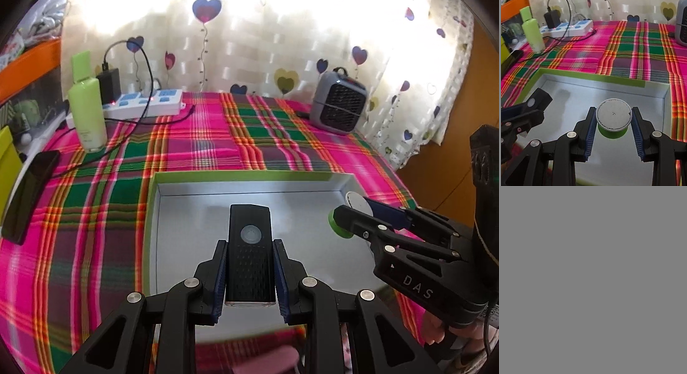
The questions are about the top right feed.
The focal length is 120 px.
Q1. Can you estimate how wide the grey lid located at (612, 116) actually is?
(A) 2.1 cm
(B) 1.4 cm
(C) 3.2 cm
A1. C

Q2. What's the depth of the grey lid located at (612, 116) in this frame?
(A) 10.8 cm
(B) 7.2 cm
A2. A

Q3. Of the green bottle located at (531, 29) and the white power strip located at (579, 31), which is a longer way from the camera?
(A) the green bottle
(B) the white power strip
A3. B

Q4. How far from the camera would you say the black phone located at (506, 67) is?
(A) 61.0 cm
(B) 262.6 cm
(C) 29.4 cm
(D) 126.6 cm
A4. C

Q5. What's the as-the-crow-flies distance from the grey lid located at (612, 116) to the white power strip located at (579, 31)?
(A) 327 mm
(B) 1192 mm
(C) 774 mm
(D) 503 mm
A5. A

